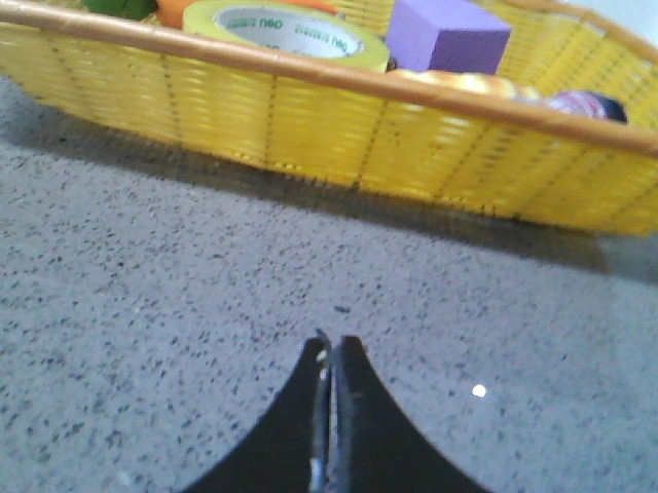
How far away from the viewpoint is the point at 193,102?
0.715ft

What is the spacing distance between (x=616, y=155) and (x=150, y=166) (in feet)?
0.686

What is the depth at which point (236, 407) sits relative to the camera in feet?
0.508

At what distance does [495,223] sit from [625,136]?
0.084 metres

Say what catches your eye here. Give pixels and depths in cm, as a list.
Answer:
- tape [288, 32]: 31.3 cm
- purple block [446, 36]: 33.2 cm

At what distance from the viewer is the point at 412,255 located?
23.4 centimetres

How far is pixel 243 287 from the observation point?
196 millimetres

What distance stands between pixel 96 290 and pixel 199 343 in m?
0.044

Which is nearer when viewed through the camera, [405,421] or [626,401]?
[405,421]

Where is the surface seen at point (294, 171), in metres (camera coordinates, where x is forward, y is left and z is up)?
(0.252, 0.019, 0.032)

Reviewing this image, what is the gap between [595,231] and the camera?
0.286 meters

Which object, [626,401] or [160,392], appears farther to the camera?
[626,401]

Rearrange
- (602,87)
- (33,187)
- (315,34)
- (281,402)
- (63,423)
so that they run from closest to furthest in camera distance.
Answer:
(281,402) → (63,423) → (33,187) → (315,34) → (602,87)

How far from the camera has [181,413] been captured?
14.9cm

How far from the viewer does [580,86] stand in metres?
0.395

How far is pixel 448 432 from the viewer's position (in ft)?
0.534

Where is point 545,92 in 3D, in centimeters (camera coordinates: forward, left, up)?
(43.4, -18.2, 12.2)

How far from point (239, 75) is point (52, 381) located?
0.125 metres
